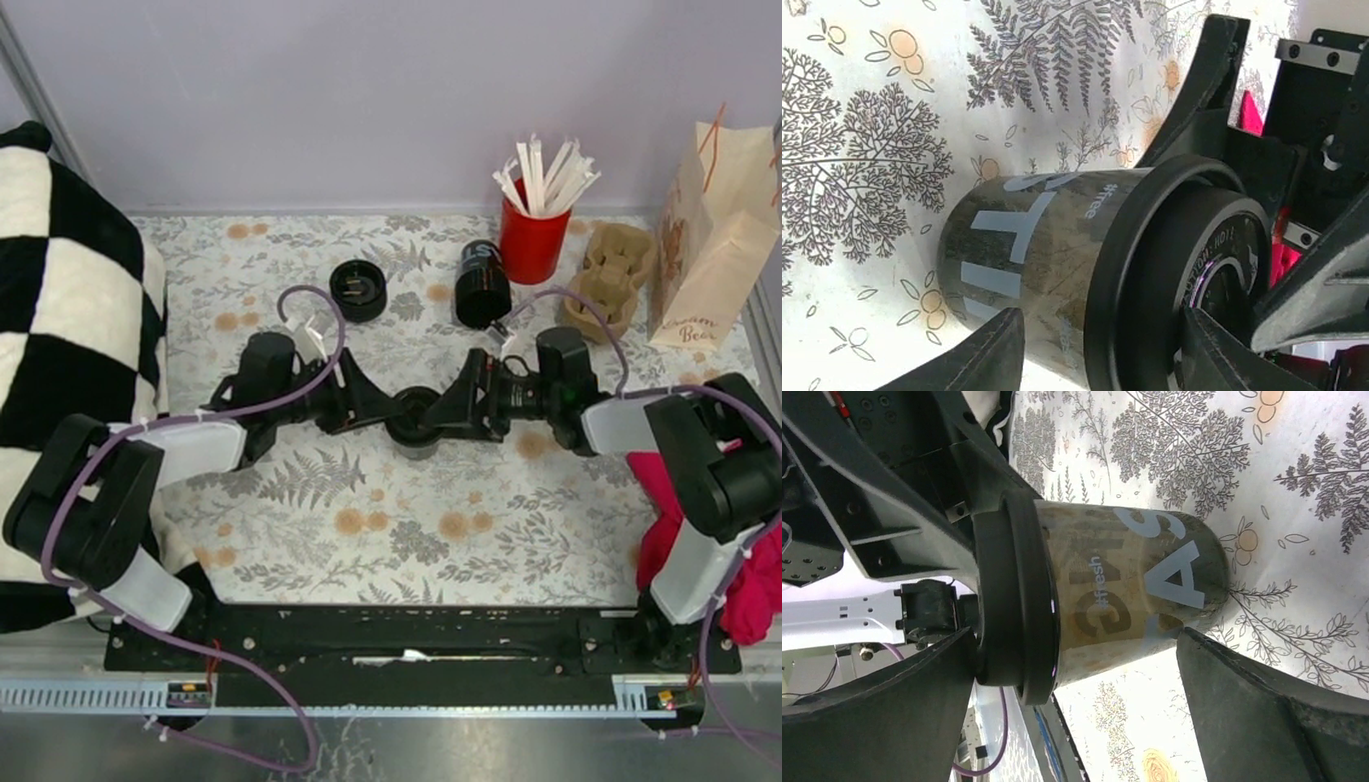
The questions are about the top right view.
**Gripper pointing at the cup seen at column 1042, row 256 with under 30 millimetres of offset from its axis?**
Yep.

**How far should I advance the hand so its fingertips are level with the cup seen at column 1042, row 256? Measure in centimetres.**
~2.2 centimetres.

